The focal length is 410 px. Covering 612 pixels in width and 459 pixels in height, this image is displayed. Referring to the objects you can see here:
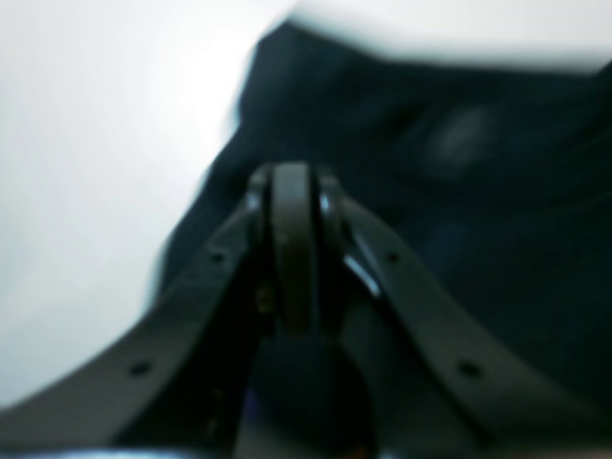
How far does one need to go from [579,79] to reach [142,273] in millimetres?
267

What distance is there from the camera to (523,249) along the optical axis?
19.6cm

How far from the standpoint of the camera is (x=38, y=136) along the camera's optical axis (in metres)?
0.280

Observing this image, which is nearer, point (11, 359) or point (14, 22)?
point (11, 359)

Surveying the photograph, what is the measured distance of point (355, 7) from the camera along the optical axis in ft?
0.915

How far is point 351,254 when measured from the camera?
0.090m

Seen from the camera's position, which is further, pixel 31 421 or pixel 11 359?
pixel 11 359

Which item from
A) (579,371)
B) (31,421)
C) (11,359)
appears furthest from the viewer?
(11,359)

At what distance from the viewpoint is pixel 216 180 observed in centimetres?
23.7

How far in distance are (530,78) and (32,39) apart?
1.165 ft

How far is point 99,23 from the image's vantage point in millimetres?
313

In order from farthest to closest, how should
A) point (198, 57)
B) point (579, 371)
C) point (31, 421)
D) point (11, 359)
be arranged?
point (198, 57) > point (11, 359) > point (579, 371) > point (31, 421)

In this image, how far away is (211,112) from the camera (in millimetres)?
264

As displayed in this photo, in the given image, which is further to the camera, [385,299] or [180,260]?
[180,260]

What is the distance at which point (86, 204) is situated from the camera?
0.830 ft

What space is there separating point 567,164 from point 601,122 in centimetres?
3.5

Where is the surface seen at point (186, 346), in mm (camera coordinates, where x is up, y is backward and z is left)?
(-17, -60, 17)

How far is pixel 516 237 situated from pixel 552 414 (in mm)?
169

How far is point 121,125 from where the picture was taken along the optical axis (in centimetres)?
27.2

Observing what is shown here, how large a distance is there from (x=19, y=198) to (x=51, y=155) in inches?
1.31

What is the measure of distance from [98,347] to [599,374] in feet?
0.769

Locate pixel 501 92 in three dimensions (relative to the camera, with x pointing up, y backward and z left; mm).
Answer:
(78, -234, -112)

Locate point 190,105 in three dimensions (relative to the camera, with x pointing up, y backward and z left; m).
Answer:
(0.081, -0.269, 0.075)
